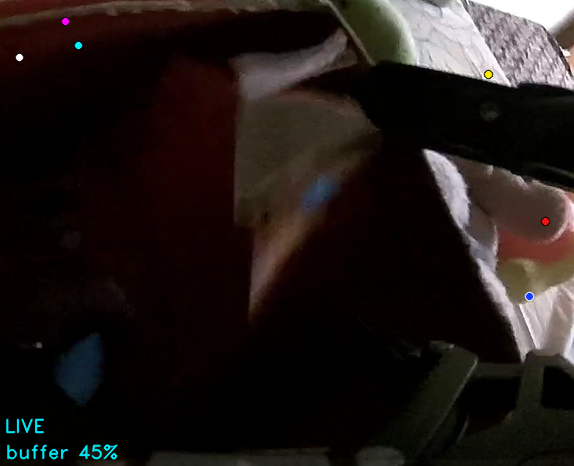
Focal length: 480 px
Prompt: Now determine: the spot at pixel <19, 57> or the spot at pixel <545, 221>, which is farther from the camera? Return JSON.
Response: {"result": "spot at pixel <545, 221>"}

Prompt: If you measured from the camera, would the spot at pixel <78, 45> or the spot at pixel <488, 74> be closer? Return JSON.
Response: {"result": "spot at pixel <78, 45>"}

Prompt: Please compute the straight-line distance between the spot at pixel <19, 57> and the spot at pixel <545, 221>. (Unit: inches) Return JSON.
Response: {"result_in": 11.6}

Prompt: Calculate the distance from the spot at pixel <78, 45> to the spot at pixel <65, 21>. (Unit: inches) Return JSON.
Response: {"result_in": 0.5}

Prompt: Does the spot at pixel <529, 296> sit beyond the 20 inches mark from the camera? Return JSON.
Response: {"result": false}

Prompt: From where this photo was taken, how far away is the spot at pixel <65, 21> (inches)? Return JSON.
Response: {"result_in": 4.7}

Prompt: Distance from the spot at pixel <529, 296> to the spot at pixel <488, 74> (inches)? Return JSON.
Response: {"result_in": 11.8}

